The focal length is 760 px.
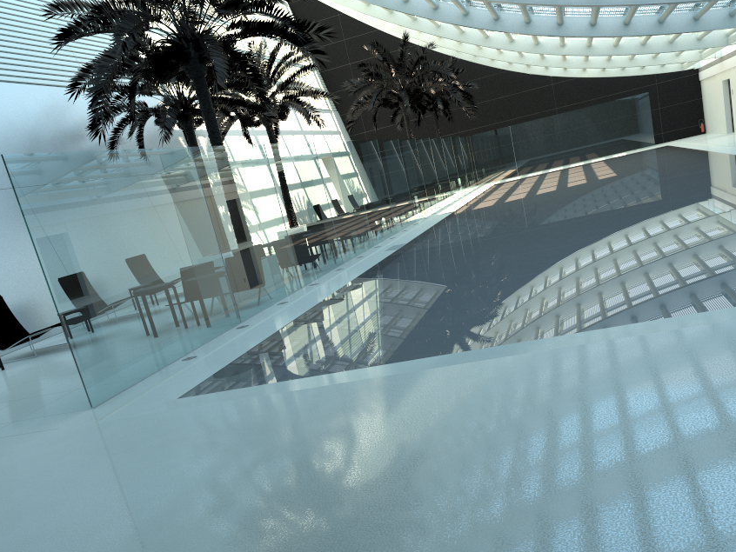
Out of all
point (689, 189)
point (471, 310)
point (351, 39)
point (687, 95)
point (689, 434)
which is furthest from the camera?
point (351, 39)

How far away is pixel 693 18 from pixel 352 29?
79.9 feet

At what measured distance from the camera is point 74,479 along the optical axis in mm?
5648

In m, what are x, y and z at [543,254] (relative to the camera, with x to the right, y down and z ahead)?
(2.71, -0.33, 11.86)

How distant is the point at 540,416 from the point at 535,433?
0.91 feet

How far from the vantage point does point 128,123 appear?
21257 millimetres

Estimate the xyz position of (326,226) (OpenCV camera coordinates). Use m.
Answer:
(-0.88, -1.03, 16.62)

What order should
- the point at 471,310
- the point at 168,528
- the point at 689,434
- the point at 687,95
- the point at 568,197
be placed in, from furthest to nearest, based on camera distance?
the point at 687,95 → the point at 568,197 → the point at 471,310 → the point at 168,528 → the point at 689,434

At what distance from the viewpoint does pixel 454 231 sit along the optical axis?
19225 millimetres

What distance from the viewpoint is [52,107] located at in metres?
20.3

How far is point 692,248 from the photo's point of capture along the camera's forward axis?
9.42m

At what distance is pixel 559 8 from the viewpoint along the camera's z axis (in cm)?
2087

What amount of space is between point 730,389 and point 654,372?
2.17ft

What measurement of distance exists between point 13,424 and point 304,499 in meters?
5.32

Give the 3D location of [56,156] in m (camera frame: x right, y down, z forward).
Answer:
(-3.32, -1.24, 8.50)

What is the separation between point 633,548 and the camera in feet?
9.49

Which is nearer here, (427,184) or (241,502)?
(241,502)

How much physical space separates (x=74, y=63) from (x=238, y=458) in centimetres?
1968

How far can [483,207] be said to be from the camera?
25.5 metres

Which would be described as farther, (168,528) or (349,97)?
(349,97)

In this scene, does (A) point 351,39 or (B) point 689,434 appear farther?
(A) point 351,39

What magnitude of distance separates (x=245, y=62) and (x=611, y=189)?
1004 cm

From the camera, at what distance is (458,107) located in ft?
143
